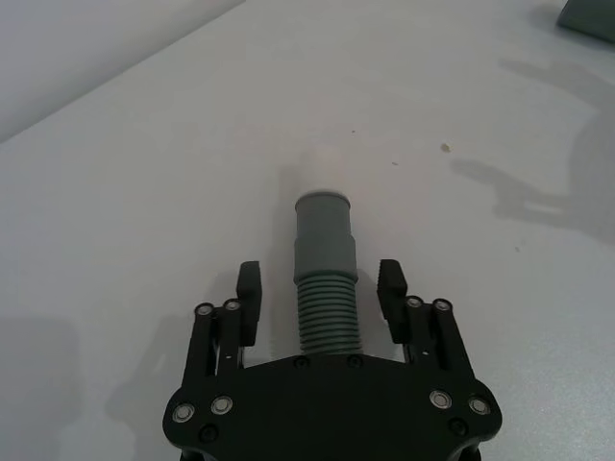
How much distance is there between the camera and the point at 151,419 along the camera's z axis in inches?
5.71

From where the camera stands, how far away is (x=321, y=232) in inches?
6.36

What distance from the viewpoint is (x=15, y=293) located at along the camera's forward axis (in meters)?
0.169

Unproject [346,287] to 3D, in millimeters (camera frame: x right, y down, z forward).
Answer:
(16, 23, 154)

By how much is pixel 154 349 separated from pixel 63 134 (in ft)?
0.470

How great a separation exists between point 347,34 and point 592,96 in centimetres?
16.0

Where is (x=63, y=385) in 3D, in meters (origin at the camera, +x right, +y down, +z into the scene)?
(-0.097, 0.061, 0.149)

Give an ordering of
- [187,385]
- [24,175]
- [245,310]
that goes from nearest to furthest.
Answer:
[187,385]
[245,310]
[24,175]

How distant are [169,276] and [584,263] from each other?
0.667 feet

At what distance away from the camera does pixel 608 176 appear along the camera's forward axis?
0.207m

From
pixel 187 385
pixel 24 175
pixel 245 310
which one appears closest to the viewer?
pixel 187 385

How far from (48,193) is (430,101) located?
0.730ft

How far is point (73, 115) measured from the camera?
22.5 centimetres

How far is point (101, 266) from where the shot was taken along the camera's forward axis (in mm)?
175

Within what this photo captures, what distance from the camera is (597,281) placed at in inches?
7.25

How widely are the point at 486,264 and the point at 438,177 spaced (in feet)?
0.177

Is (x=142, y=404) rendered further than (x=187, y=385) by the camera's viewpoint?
Yes

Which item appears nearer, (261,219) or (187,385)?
(187,385)

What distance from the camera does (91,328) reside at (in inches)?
6.34

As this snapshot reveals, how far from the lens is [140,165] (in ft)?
0.673

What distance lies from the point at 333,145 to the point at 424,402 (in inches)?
6.02

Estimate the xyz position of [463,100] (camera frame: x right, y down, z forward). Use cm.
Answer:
(9.7, -8.1, 23.2)
